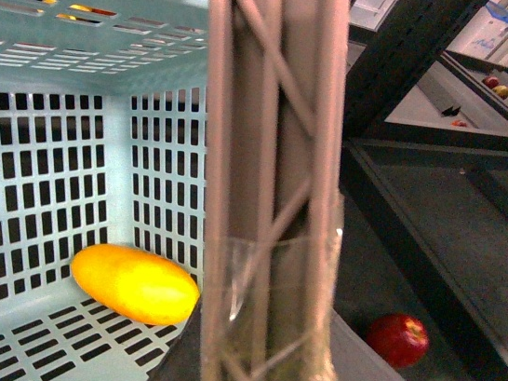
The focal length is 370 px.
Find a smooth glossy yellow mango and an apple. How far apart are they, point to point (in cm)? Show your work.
Smooth glossy yellow mango: pixel (134, 281), depth ≈ 31.6 cm
Apple: pixel (397, 336), depth ≈ 53.2 cm
Difference across the image ≈ 36.5 cm
Depth difference = 53.2 - 31.6 = 21.6 cm
Total distance = √(difference across the image² + depth difference²) = √(36.5² + 21.6²) = 42.4 cm
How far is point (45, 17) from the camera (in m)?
0.173
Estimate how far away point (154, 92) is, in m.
0.329
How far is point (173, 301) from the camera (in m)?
0.309
